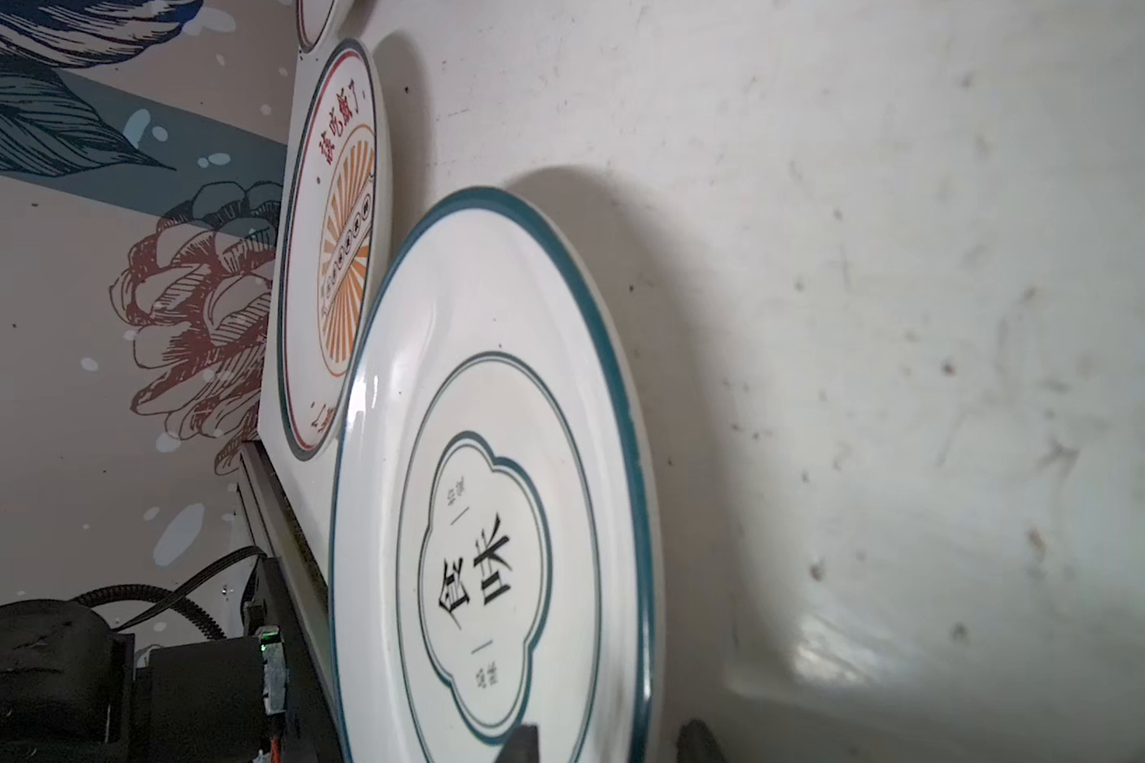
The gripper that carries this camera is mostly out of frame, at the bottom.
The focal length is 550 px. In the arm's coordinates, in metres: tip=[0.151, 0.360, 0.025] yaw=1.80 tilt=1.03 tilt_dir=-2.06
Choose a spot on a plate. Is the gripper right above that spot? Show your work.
Plate: at (338, 210)
Going straight down, the gripper lands at: (609, 748)
Offset right in the picture ≈ -0.221 m
Offset up in the picture ≈ 0.188 m
Picture right, in the arm's axes = (cos(yaw), sin(yaw)) = (cos(1.80), sin(1.80)) = (-0.227, 0.974)
Picture up, in the arm's axes = (-sin(yaw), cos(yaw)) = (-0.974, -0.227)
Move = offset right * picture right + offset up * picture up = -0.221 * (-0.227, 0.974) + 0.188 * (-0.974, -0.227) = (-0.133, -0.258) m
New position = tip + move = (0.151, 0.360) + (-0.133, -0.258) = (0.018, 0.102) m
Length of the move = sqrt((-0.133)^2 + (-0.258)^2) = 0.290 m
Lined up (within 0.02 m)? 0.290 >= 0.02, so no
